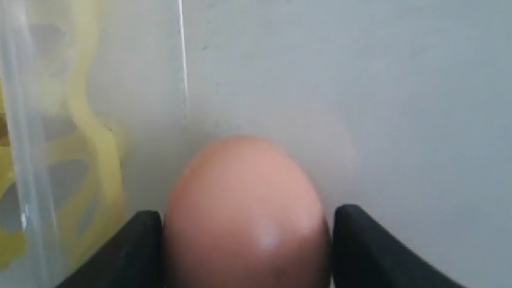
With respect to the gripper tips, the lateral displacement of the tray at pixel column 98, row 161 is 4.2 centimeters to the left.
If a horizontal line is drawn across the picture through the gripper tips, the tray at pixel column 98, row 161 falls above it.
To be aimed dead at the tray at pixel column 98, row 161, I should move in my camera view up.
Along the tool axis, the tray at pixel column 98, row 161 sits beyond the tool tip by 1.8 centimeters.
